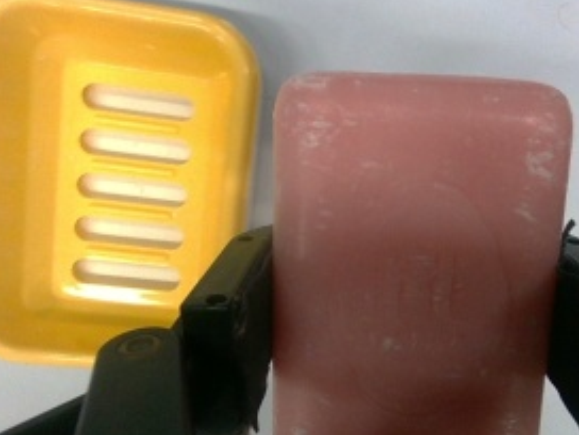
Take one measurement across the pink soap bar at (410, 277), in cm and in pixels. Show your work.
True size ≈ 4.6 cm
Endpoints: (274, 273), (555, 282)
Size in the image = sqrt((555 - 274)^2 + (282 - 273)^2) = 281 px
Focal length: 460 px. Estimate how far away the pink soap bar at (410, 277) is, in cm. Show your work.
Distance from the camera = focal length * true size / size in the image = 460 * 4.6 / 281 = 7.5 cm
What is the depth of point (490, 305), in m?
0.073
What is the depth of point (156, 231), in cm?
19.0
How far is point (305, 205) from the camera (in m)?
0.071
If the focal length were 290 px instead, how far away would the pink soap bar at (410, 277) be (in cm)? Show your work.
Distance from the camera = focal length * true size / size in the image = 290 * 4.6 / 281 = 4.7 cm
